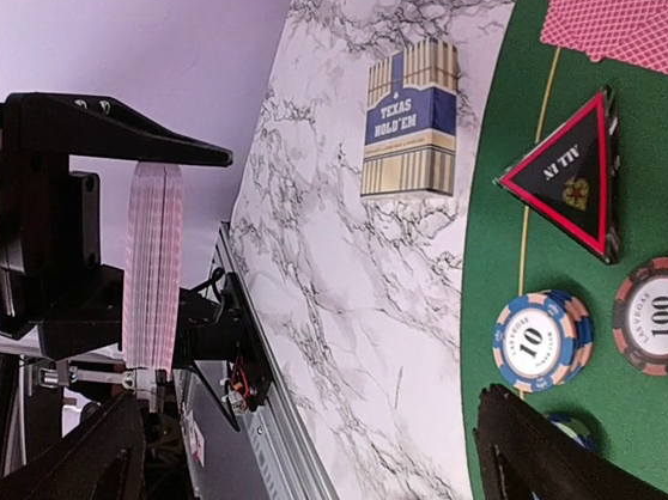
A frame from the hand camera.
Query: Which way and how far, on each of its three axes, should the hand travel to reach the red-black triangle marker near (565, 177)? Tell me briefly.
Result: Roughly 10.0 centimetres to the right, 3.8 centimetres up and 6.9 centimetres forward.
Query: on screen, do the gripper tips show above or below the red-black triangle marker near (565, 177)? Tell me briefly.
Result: The gripper tips appear below the red-black triangle marker near (565, 177) in the camera image.
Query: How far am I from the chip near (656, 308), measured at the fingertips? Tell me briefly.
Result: The gap is 11.8 centimetres.
